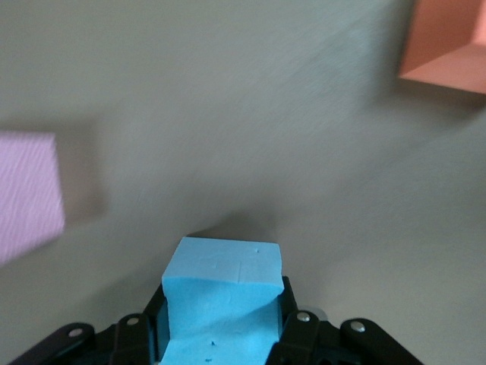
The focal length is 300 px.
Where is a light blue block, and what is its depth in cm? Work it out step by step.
Pixel: (222, 284)
Edges: (168, 300), (277, 302)
Size in pixels = √((277 - 168)² + (302 - 300)²) = 109 px
Physical size ≈ 4.9 cm
Depth = focal length × physical size / size in pixels = 300 × 4.9 / 109 = 13.5 cm
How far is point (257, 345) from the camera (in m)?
0.132
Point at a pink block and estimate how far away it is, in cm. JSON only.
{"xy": [31, 198], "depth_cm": 16.5}
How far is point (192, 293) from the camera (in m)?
0.129
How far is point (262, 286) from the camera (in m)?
0.129
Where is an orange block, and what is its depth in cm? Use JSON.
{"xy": [446, 47], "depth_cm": 13.6}
